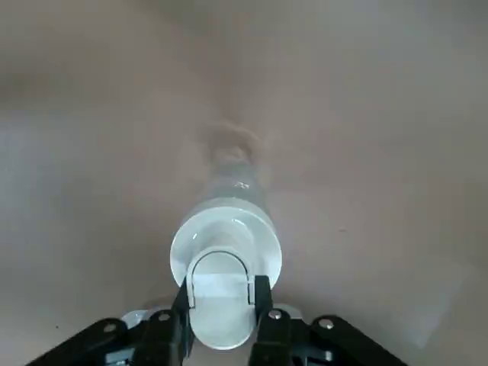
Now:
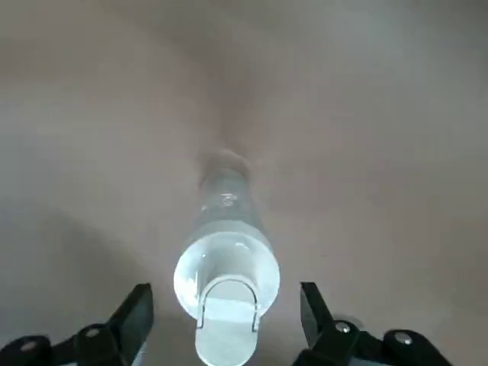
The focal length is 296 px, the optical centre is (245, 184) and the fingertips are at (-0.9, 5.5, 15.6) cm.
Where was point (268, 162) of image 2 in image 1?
[272, 137]
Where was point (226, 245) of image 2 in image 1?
[219, 220]
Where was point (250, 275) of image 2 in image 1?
[241, 250]
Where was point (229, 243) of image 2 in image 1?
[222, 219]
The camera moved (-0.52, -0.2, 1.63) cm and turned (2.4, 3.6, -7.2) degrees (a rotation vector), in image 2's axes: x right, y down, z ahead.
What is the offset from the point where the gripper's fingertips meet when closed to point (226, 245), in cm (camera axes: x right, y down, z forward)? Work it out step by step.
In image 1: (219, 220)
Lens distortion: too large to triangulate
Depth ≈ 15.8 cm
Right of the camera = (x - centre x) * depth / focal length = (226 - 245) * 15.8 / 296 = -1.0 cm
Down from the camera = (y - centre y) * depth / focal length = (245 - 184) * 15.8 / 296 = 3.3 cm
Offset = (right, down, depth) - fingertips = (-1.0, 3.3, 15.8) - (-0.9, 5.5, 15.6) = (-0.1, -2.2, 0.2) cm
Is that point where the fingertips would close? no
